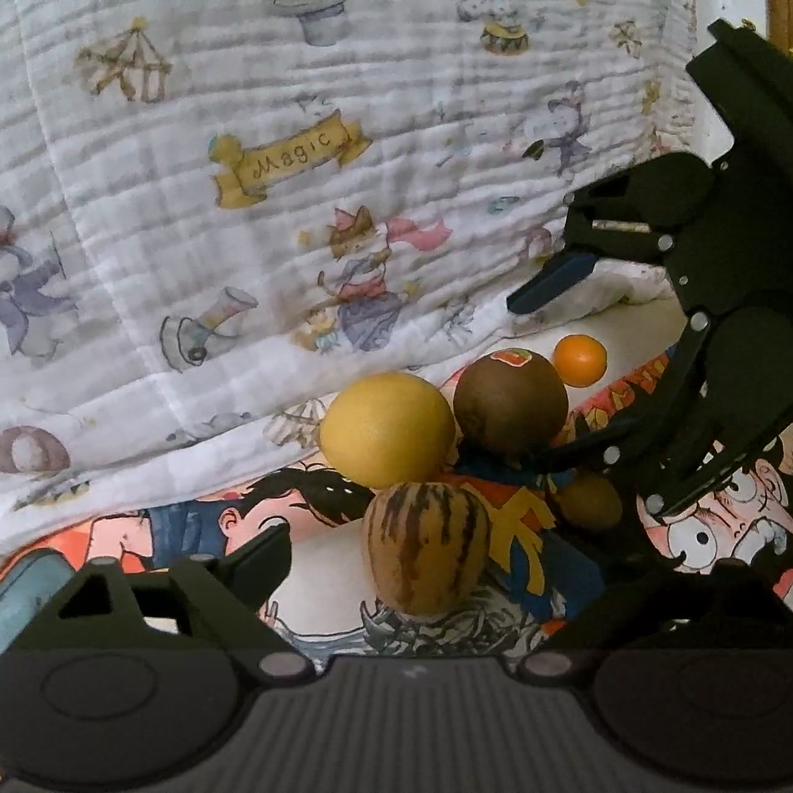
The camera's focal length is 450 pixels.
If the yellow round fruit seen at x=389, y=427 and the large brown kiwi seen at x=511, y=398 were both pushed leftward across the camera's view, which of the large brown kiwi seen at x=511, y=398 or the yellow round fruit seen at x=389, y=427 would be in the lead?
[a] the yellow round fruit
[b] the large brown kiwi

a

If the large brown kiwi seen at x=511, y=398 and the striped oval melon seen at x=427, y=532 were slid sideways until both sat on one line of sight from the camera, which would block the view of the other, the large brown kiwi seen at x=511, y=398 or the striped oval melon seen at x=427, y=532?
[a] the large brown kiwi
[b] the striped oval melon

b

Coming at the yellow round fruit seen at x=389, y=427 from the same side as the large brown kiwi seen at x=511, y=398: is that the right or left in the camera image?
[a] right
[b] left

a

First claim: the striped oval melon seen at x=427, y=532 is not nearer the camera than the large brown kiwi seen at x=511, y=398. Second claim: the large brown kiwi seen at x=511, y=398 is not nearer the camera than the striped oval melon seen at x=427, y=532. Which is mistaken, the first claim or the second claim?
[a] the second claim
[b] the first claim

b

